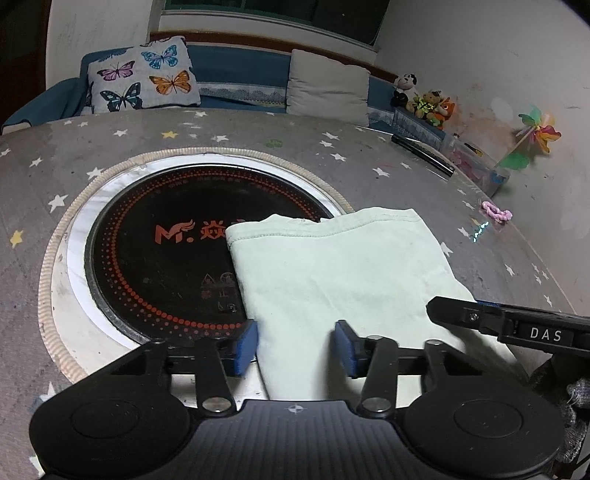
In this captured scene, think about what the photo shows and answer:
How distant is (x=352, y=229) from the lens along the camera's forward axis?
240 mm

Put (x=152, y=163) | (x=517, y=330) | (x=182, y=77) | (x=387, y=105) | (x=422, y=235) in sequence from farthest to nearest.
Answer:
(x=387, y=105) → (x=182, y=77) → (x=152, y=163) → (x=422, y=235) → (x=517, y=330)

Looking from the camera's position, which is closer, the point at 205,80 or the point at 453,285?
the point at 453,285

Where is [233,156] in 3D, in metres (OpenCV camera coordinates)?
(-0.083, -0.132, 0.330)

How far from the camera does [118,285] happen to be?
0.558ft

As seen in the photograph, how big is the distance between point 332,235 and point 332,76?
1.78m

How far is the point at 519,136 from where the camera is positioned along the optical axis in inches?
44.96

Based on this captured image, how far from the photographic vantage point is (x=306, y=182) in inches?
12.85

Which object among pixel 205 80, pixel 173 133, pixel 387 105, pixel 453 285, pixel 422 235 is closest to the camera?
pixel 453 285

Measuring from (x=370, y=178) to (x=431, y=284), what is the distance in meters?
0.22

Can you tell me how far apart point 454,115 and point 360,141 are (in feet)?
5.64

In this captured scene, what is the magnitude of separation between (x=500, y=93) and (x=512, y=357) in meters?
1.90

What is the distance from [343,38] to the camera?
202.2 centimetres

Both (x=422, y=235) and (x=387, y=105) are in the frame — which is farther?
(x=387, y=105)

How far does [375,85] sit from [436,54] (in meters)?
0.65

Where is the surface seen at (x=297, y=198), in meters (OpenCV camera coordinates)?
(-0.001, -0.068, 0.300)

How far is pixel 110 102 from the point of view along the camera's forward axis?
3.153 feet

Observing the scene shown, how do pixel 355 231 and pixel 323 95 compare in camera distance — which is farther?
pixel 323 95

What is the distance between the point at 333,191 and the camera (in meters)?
0.32

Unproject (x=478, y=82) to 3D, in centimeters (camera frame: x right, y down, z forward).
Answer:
(126.2, -123.4, 130.6)

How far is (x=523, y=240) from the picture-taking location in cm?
43.2

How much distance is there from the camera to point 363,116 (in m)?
1.72

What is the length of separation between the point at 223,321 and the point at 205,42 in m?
2.12
